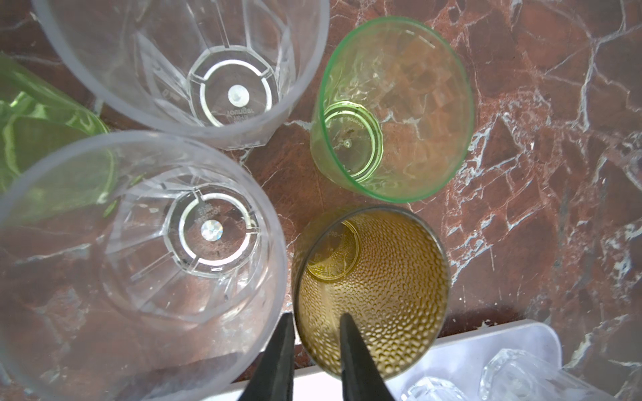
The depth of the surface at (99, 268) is 143 millimetres.
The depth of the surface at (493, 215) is 207 millimetres.
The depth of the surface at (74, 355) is 143 millimetres.
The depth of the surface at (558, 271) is 227 millimetres.
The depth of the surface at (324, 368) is 92 millimetres.
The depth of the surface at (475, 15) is 194 millimetres.
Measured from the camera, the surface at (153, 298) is 150 millimetres away.
